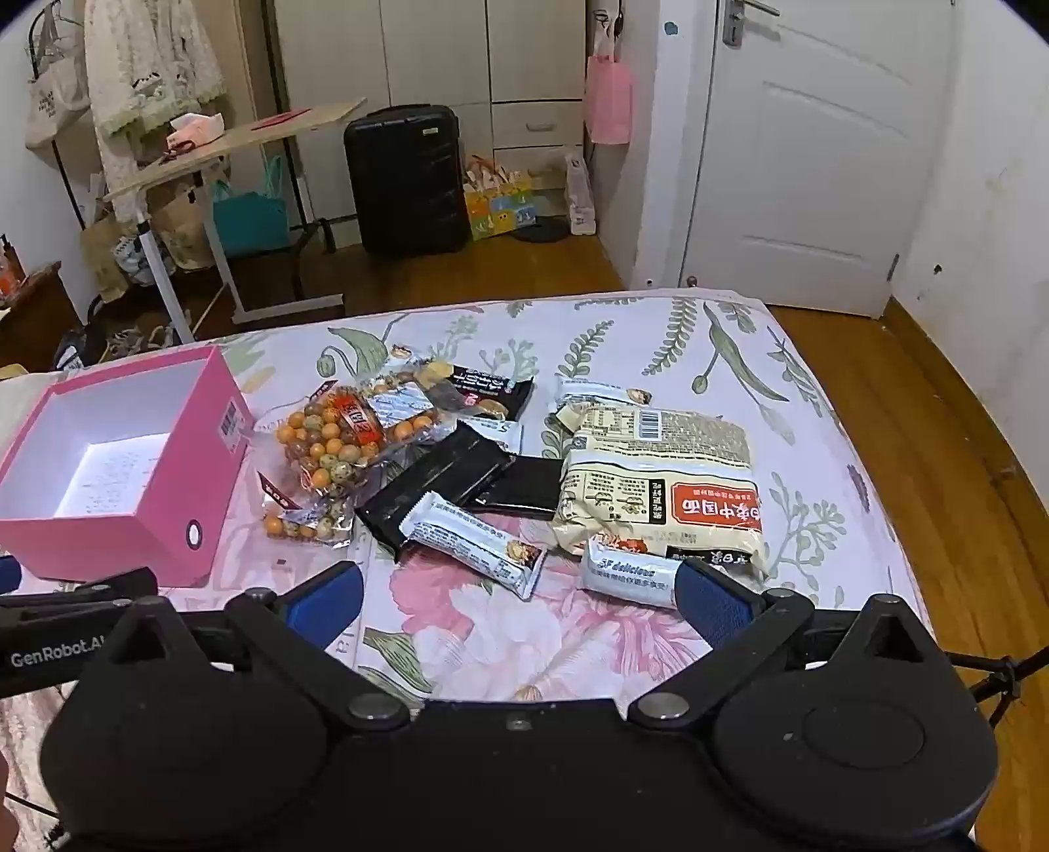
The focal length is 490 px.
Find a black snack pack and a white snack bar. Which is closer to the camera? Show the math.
Black snack pack: at (464, 463), depth ≈ 39.0 cm
White snack bar: at (438, 525), depth ≈ 33.5 cm
Comparison: 33.5 < 39.0
Closer: white snack bar
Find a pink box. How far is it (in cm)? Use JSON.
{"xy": [118, 474], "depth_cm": 43.2}
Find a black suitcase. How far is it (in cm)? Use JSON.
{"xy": [402, 152], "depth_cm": 129.6}
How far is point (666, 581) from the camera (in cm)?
30.1
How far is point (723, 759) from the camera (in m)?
0.044
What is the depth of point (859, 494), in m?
0.398
